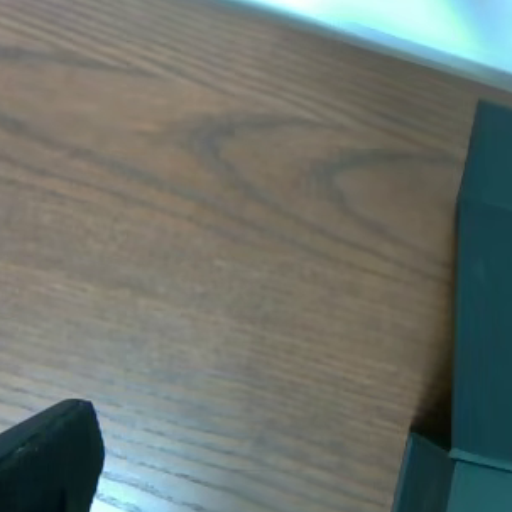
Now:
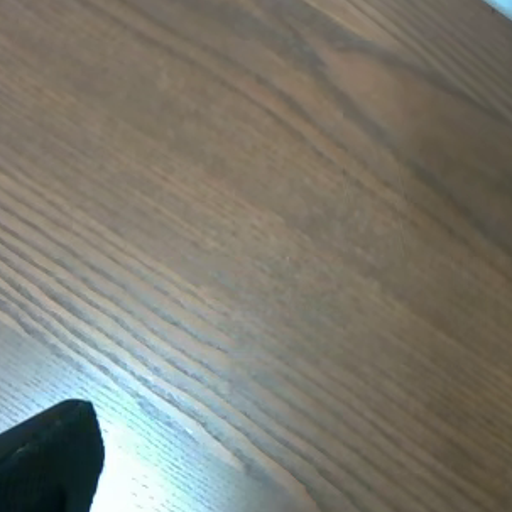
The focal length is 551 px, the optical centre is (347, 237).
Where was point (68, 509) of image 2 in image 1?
on the gripper
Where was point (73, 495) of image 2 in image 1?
on the gripper
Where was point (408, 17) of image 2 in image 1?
[20, 7]
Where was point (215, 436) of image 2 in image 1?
out of view
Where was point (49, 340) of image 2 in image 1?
out of view
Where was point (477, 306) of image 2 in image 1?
[173, 261]
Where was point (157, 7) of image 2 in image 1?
out of view
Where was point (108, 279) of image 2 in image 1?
out of view
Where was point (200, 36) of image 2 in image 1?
out of view
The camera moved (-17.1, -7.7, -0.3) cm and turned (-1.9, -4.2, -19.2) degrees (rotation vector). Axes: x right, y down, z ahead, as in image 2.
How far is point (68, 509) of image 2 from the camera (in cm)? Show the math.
In image 1: it moves with the camera, so can't triangulate
Depth ≈ 8.7 cm
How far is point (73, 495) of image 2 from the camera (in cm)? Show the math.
In image 1: it moves with the camera, so can't triangulate
Depth ≈ 8.8 cm
